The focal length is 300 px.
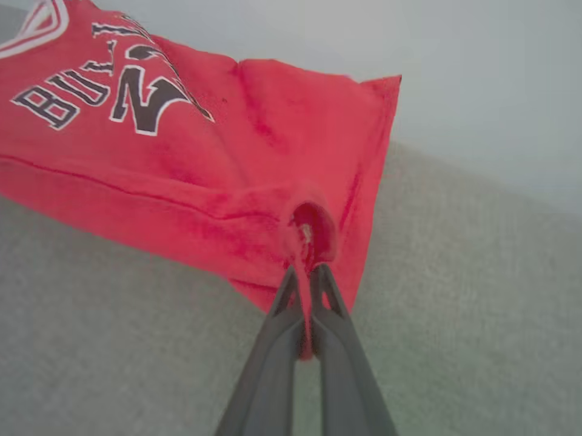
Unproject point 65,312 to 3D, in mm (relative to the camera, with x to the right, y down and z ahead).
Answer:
(-120, 50, 163)

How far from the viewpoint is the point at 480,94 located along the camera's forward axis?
0.312m

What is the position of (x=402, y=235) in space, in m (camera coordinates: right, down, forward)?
(0.079, 0.013, 0.209)

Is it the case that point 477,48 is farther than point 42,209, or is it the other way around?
point 477,48

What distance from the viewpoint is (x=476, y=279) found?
196 millimetres

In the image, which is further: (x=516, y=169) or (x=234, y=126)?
(x=516, y=169)

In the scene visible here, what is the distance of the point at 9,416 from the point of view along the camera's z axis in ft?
0.453

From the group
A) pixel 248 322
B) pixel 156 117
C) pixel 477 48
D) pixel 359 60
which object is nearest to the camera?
pixel 248 322

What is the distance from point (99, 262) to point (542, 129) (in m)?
0.426

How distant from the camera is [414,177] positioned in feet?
0.817

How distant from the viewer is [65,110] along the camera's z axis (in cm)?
21.3

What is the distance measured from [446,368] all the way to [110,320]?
0.602 ft

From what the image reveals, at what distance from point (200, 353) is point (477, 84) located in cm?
35.5

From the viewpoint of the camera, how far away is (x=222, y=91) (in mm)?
242

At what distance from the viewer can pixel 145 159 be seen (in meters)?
0.192

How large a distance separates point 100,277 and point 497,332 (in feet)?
0.775

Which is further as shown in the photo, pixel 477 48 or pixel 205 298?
pixel 477 48

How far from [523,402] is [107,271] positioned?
24.4 cm

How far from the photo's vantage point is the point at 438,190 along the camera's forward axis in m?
0.244

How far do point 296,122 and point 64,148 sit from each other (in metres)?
0.151

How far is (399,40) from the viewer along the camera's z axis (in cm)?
30.6

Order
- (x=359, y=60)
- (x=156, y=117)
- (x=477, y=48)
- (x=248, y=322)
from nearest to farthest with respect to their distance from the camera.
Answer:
(x=248, y=322)
(x=156, y=117)
(x=477, y=48)
(x=359, y=60)

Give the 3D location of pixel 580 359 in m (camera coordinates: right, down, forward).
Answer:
(0.179, 0.088, 0.173)
